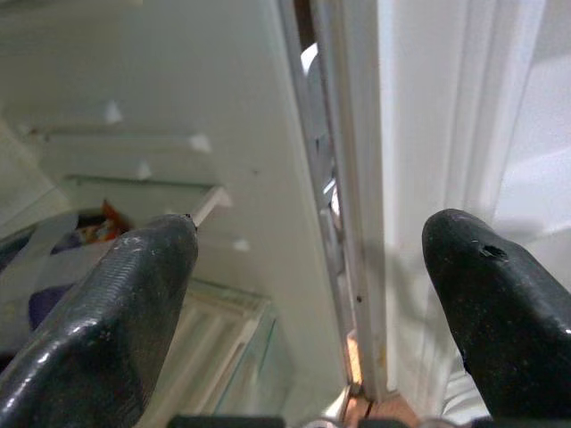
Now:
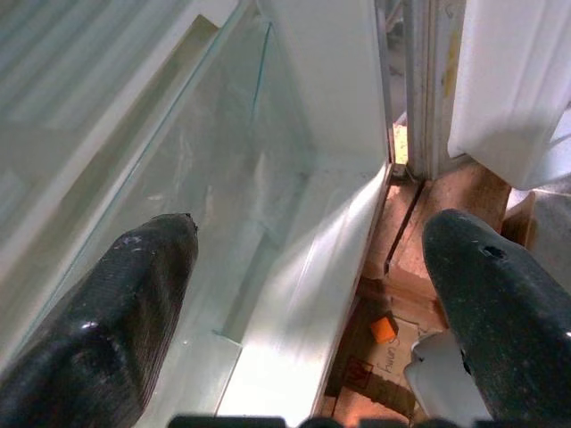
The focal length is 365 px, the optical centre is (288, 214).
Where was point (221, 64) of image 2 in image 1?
[250, 358]
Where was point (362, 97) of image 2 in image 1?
[330, 355]
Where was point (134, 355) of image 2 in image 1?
on the gripper
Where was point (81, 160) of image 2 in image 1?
out of view
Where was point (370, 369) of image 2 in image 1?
out of view
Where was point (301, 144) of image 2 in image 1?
[287, 371]
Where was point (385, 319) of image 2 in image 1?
out of view
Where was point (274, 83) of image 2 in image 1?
[275, 346]
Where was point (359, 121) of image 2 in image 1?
[328, 364]
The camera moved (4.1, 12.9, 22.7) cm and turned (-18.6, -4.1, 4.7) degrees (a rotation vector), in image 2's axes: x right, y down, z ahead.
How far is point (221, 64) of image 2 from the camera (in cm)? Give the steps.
In image 1: (250, 358)
Lens distortion: small
With the camera's turn undone = (250, 358) rotated by (18.6, 4.1, -4.7) degrees = (285, 234)
Disparity in y = 234 − 64 = 170 px
Pixels from centre = 234 − 214 = 20 px
Depth = (focal length × move down − pixels from centre × move ahead) ÷ disparity = (365 × 12.9 − 20 × 22.7) ÷ 170 = (4708.5 − 454) ÷ 170 = 4254.5 ÷ 170 = 25.0 cm
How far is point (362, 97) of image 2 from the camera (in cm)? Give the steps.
In image 1: (330, 355)
Lens distortion: small
With the camera's turn undone = (330, 355) rotated by (18.6, 4.1, -4.7) degrees = (359, 226)
Disparity in y = 226 − 97 = 129 px
Pixels from centre = 226 − 214 = 12 px
Depth = (focal length × move down − pixels from centre × move ahead) ÷ disparity = (365 × 12.9 − 12 × 22.7) ÷ 129 = (4708.5 − 272.4) ÷ 129 = 4436.1 ÷ 129 = 34.4 cm
